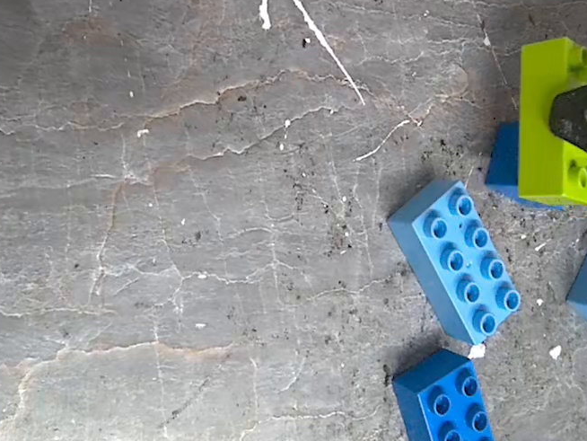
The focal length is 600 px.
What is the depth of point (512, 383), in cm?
30.1
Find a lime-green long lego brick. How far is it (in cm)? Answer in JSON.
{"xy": [557, 66], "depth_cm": 25.0}
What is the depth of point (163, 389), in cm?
23.9
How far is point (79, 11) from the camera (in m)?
0.23
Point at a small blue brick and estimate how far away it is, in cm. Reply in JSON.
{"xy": [456, 261], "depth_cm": 26.3}
